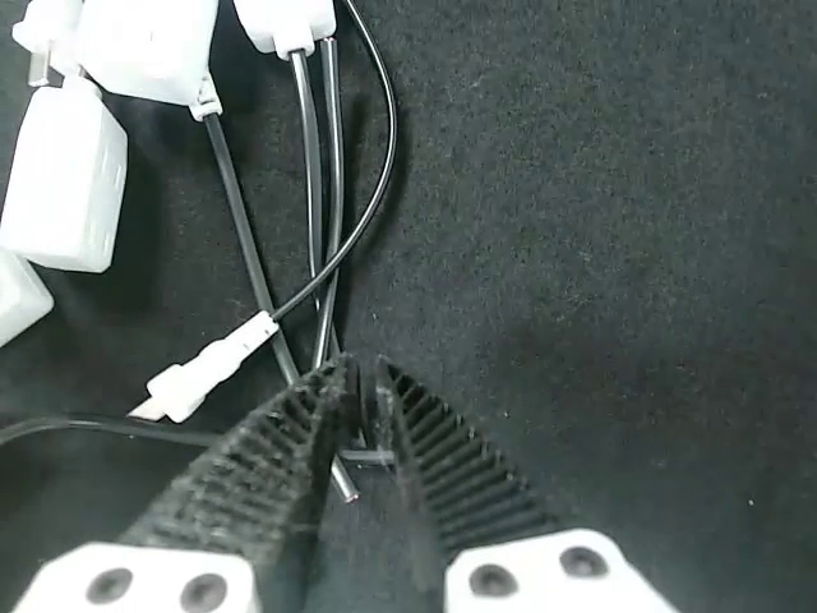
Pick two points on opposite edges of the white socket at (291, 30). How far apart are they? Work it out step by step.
True span ≈ 2.6 cm
Edges: (245, 30), (335, 30)
Span in the image = 335 - 245 = 90 px
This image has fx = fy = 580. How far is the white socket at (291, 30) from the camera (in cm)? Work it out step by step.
Depth = focal length * true span / span in the image = 580 * 2.6 / 90 = 16.8 cm
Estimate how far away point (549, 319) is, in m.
0.180
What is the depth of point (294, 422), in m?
0.109
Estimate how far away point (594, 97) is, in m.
0.185
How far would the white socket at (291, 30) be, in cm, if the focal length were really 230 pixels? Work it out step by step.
Depth = focal length * true span / span in the image = 230 * 2.6 / 90 = 6.6 cm
